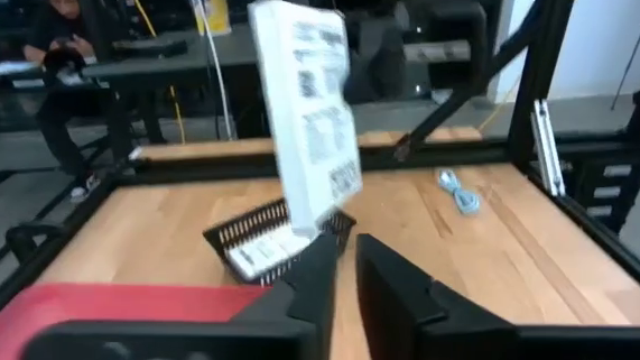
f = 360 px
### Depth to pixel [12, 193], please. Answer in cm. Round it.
232 cm

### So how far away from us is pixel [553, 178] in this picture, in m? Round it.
0.57 m

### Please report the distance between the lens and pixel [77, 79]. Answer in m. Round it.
1.66 m

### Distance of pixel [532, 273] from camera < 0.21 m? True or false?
false

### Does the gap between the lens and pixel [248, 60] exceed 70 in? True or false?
false

